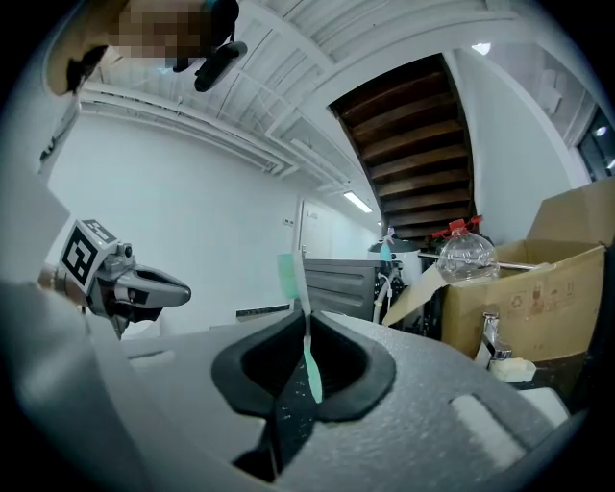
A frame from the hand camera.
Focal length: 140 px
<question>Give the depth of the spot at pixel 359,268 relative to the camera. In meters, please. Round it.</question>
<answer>0.6</answer>
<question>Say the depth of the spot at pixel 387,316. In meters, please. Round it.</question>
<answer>0.5</answer>
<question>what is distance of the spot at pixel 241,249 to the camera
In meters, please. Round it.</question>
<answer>1.8</answer>
